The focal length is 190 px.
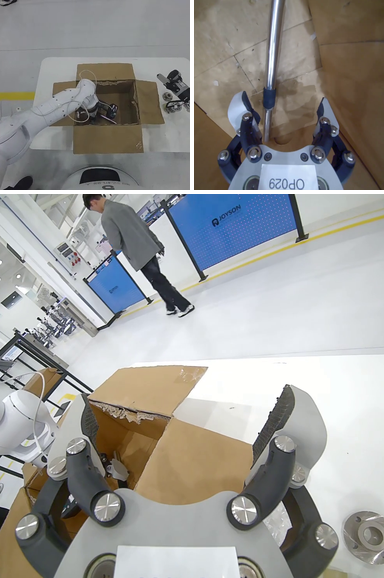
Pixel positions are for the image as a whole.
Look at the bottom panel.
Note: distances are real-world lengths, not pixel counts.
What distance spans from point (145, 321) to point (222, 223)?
1.78 meters

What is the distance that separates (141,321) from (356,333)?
9.832 ft

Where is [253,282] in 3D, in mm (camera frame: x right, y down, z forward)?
(667, -1138, 2056)

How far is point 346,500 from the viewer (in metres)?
0.25

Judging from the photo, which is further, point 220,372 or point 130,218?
point 130,218

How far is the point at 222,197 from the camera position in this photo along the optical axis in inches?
80.26

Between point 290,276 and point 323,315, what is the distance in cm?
74.8

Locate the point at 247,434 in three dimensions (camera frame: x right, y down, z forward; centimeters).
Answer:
(10.4, 9.9, 37.3)

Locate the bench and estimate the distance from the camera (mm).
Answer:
(353, 399), 319 mm

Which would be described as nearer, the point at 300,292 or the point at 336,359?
the point at 336,359

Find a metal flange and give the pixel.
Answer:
(371,538)

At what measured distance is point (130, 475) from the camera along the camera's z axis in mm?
445

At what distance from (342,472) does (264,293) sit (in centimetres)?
192.0

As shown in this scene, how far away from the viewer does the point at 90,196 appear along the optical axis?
150.8 cm

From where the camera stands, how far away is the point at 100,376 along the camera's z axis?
101.94 inches

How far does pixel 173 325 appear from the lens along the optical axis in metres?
2.44

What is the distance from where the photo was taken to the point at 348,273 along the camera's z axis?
1.39m

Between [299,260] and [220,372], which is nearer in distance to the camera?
[220,372]

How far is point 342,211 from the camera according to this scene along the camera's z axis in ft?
5.62
